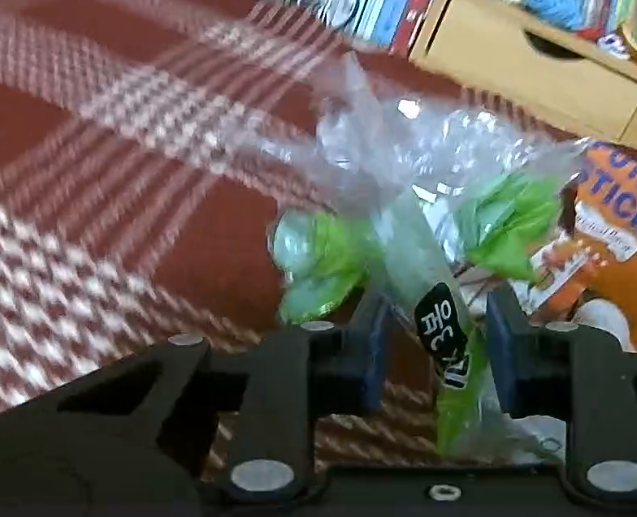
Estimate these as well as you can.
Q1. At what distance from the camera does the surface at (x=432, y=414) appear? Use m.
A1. 0.218 meters.

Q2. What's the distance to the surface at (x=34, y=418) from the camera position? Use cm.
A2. 7.5 centimeters.

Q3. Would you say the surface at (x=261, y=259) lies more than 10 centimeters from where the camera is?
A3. Yes.

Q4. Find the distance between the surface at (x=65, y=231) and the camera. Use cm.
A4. 22.8 centimeters.

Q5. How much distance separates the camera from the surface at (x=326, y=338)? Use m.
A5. 0.104 meters.

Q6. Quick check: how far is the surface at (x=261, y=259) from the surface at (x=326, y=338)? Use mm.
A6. 156 millimeters.

